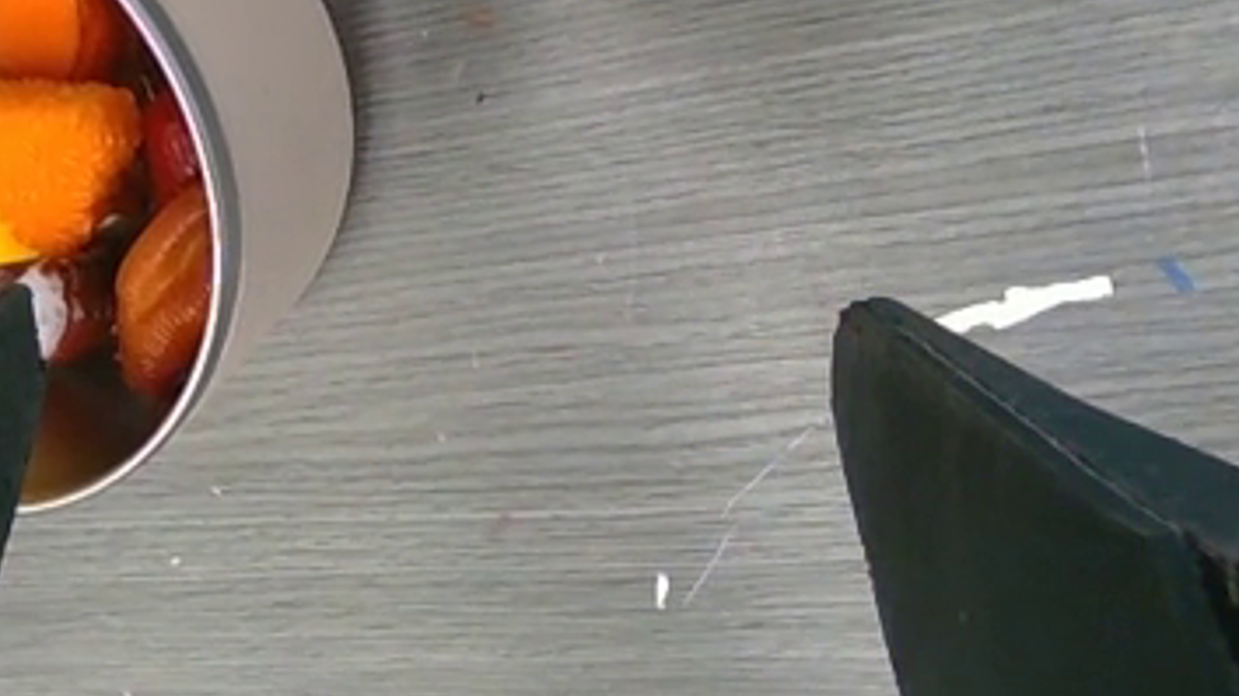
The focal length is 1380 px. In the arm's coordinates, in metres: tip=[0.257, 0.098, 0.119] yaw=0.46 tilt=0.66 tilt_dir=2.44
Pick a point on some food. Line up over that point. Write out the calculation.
Food: pixel (169, 264)
Where the gripper would land: (616, 104)
Error right in the picture ~ -0.067 m
Error up in the picture ~ -0.023 m
Picture right, in the arm's axes = (cos(yaw), sin(yaw)) = (cos(0.46), sin(0.46)) = (0.896, 0.444)
Picture up, in the arm's axes = (-sin(yaw), cos(yaw)) = (-0.444, 0.896)
Move = error right * picture right + error up * picture up = -0.067 * (0.896, 0.444) + (-0.023) * (-0.444, 0.896) = (-0.050, -0.050) m
New position = tip + move = (0.257, 0.098) + (-0.050, -0.050) = (0.207, 0.048) m
Distance to move = sqrt((-0.050)**2 + (-0.050)**2) = 0.071 m
Already lined up (within 0.02 m)? 0.071 >= 0.02, so no
